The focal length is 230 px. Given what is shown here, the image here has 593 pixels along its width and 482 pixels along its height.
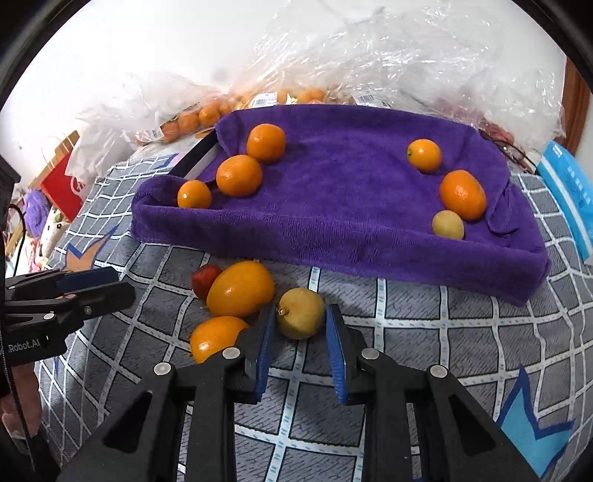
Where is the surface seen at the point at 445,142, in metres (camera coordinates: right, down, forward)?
(0.168, -0.128, 0.204)

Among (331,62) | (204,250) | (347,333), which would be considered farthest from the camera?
(331,62)

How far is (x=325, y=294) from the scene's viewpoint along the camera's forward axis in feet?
0.45

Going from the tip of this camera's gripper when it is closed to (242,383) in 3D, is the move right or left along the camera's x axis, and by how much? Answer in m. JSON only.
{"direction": "left", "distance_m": 0.021}

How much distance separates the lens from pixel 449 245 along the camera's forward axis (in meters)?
0.11

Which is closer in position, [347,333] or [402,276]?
[347,333]

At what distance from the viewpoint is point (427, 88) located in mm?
203

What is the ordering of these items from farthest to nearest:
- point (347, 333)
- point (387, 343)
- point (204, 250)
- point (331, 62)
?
point (331, 62) > point (204, 250) > point (387, 343) > point (347, 333)

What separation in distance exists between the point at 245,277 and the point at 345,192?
110 millimetres

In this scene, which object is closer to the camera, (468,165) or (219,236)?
(219,236)

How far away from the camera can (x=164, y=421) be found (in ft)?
0.14

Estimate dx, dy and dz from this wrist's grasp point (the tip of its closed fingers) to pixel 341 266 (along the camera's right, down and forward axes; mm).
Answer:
(23, -28, 8)

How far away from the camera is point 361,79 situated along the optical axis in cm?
23.6

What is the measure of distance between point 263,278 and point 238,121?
246mm

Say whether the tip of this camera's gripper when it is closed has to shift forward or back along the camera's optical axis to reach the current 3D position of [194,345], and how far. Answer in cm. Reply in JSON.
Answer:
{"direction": "back", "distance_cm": 2.4}

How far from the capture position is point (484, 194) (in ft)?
0.43

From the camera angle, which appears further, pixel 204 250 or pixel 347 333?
pixel 204 250

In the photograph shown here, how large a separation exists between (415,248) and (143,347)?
186 millimetres

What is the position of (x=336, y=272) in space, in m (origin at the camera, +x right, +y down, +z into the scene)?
(0.023, 0.012, 0.142)

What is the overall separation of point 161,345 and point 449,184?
0.787 feet

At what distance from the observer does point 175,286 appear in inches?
6.03

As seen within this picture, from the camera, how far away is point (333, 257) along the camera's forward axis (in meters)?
0.13

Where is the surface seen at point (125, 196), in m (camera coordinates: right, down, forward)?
(-0.256, -0.083, 0.255)

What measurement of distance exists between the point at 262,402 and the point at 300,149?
23.2 cm

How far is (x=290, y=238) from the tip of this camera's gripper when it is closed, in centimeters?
4.6

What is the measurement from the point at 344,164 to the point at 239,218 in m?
0.13

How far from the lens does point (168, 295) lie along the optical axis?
149mm
